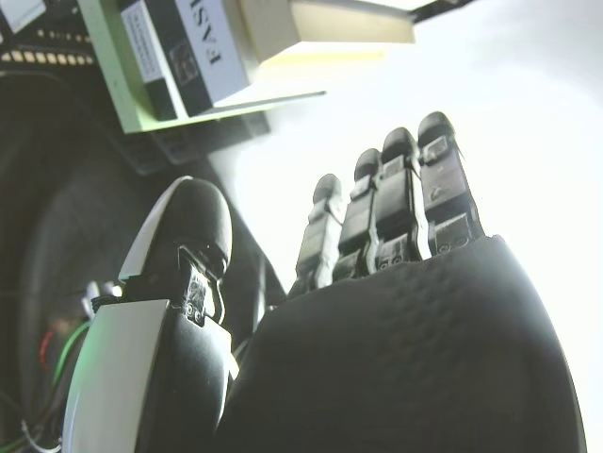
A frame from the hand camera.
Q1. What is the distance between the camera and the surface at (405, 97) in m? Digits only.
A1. 0.436

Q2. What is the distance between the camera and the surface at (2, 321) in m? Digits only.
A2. 0.678

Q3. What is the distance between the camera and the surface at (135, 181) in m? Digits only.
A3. 0.795

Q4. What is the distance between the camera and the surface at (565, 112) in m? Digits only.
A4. 0.351

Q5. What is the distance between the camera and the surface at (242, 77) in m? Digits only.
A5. 0.172

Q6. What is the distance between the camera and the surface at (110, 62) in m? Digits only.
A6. 0.249

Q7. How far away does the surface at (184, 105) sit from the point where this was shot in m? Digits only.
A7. 0.217

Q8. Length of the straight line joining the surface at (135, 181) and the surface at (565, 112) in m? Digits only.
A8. 0.880

